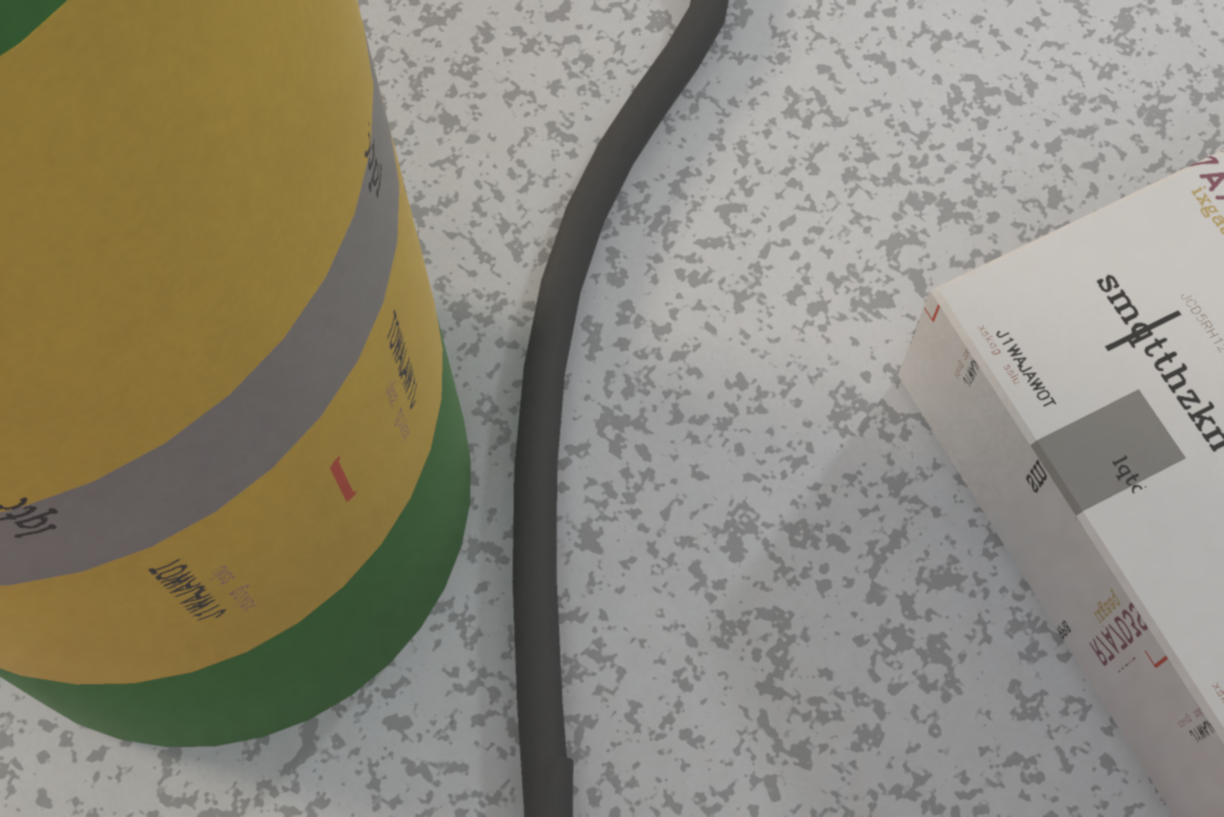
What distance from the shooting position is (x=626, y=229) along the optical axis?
0.256m

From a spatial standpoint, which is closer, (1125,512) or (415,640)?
(1125,512)

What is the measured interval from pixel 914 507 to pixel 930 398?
0.052 ft

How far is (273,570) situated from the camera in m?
0.175

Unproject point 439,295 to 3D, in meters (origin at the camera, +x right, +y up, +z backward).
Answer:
(-0.026, 0.017, -0.252)

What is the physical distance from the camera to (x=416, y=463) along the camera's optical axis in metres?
0.195

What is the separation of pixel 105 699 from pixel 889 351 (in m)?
0.122

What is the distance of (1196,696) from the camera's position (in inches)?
7.80

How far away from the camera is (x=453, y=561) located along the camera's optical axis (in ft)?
0.771

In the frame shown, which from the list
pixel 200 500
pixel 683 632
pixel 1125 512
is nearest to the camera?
pixel 200 500

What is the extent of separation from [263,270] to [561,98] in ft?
0.463

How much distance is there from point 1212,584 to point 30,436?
14.2cm

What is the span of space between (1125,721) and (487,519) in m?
0.093

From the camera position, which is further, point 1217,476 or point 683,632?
point 683,632

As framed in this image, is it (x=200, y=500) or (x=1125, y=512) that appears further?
(x=1125, y=512)

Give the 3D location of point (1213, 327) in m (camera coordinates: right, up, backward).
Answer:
(0.079, 0.011, -0.216)

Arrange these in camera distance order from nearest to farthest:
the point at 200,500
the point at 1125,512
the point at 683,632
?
the point at 200,500
the point at 1125,512
the point at 683,632

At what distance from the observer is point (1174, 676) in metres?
0.201

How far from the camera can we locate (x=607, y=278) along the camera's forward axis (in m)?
0.253

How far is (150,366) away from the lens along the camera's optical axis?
12.7 centimetres

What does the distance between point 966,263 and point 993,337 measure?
40mm

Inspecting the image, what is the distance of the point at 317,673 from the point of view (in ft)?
0.699

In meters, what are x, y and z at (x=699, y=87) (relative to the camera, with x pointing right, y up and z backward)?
(0.014, 0.052, -0.266)
